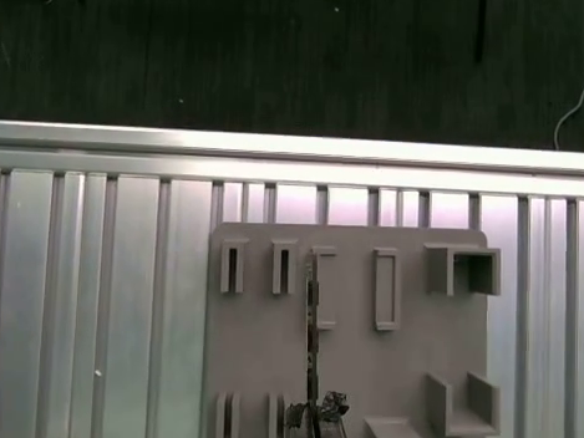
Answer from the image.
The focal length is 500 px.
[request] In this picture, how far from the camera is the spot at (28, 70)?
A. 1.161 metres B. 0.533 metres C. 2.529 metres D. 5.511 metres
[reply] A.
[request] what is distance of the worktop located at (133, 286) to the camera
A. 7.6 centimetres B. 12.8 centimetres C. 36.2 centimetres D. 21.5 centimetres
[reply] C.
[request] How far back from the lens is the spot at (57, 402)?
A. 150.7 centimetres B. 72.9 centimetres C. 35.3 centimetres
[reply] C.
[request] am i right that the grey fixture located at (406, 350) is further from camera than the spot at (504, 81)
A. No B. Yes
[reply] A.
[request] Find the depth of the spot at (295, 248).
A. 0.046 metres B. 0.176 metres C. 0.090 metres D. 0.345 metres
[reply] D.
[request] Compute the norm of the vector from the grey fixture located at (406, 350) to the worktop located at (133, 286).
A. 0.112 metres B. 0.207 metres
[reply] B.
